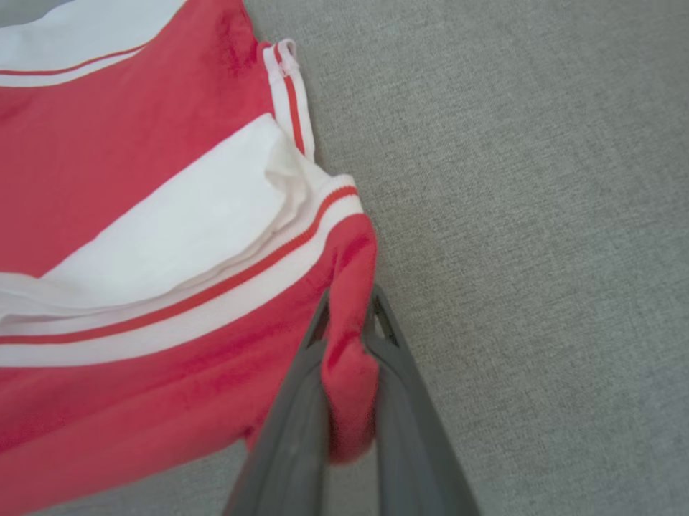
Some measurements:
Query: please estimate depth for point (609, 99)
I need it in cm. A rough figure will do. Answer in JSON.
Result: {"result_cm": 14}
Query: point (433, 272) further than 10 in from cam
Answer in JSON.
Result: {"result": false}
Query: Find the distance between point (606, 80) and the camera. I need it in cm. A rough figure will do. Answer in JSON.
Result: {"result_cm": 14}
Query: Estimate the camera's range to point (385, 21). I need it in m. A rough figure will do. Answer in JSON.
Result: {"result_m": 0.17}
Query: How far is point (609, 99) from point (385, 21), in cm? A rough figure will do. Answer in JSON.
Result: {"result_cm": 11}
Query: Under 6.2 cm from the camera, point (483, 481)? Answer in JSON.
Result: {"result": false}
